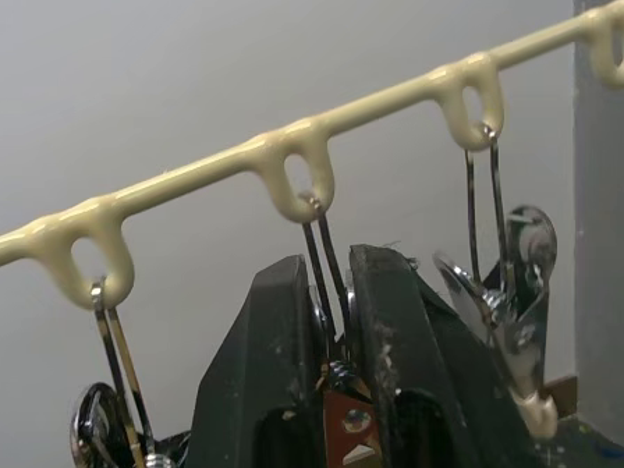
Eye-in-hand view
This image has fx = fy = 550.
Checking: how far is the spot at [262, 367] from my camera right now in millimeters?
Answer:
I'd say 72 millimeters.
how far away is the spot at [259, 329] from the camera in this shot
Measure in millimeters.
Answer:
Estimated at 79 millimeters.
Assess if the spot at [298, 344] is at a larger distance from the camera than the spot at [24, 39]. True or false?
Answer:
false
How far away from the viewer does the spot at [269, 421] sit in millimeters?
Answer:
The spot at [269, 421] sits about 65 millimeters away.
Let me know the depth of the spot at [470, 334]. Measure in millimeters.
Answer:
I'd say 77 millimeters.
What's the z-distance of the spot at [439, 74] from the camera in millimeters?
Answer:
Looks like 129 millimeters.
